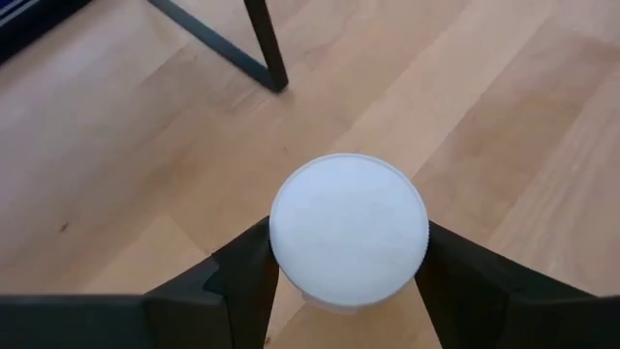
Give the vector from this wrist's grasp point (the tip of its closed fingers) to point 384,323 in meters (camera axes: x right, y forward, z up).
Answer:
(0.023, 0.033, -0.047)

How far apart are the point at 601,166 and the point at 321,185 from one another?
0.16 meters

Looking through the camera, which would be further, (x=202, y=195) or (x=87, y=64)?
(x=87, y=64)

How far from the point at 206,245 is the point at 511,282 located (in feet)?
0.47

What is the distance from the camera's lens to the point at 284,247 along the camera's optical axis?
3.42 inches

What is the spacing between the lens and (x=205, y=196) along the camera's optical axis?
178 millimetres

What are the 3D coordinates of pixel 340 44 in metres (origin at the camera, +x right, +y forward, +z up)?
(0.019, 0.214, 0.092)

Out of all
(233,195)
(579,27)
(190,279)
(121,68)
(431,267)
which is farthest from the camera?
(121,68)

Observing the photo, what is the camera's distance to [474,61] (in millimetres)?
196

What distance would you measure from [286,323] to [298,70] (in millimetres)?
153

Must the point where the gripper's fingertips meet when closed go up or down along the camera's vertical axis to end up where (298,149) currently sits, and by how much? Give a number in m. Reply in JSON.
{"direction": "up", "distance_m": 0.035}

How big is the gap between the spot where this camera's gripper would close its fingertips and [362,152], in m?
0.08

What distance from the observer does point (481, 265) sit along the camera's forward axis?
68 millimetres

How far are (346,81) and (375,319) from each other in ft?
0.46

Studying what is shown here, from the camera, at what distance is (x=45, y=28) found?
25.4 cm

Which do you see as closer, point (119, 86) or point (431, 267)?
point (431, 267)

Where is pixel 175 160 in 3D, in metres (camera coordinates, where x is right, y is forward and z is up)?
(-0.083, 0.190, 0.011)

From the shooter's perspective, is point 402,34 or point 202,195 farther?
point 402,34

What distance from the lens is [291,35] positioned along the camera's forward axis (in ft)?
0.73

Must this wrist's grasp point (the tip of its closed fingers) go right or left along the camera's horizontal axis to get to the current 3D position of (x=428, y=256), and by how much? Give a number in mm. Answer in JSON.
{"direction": "right", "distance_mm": 22}

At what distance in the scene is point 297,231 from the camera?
8.8cm

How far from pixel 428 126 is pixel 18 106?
0.28 meters

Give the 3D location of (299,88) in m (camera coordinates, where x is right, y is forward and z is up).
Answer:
(-0.008, 0.203, 0.057)

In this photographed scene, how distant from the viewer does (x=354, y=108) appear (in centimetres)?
19.2

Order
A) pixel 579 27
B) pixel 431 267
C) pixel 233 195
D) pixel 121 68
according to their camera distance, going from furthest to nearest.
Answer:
pixel 121 68 > pixel 579 27 > pixel 233 195 > pixel 431 267

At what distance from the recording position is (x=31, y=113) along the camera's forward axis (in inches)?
8.64

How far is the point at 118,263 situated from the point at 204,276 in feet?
0.44
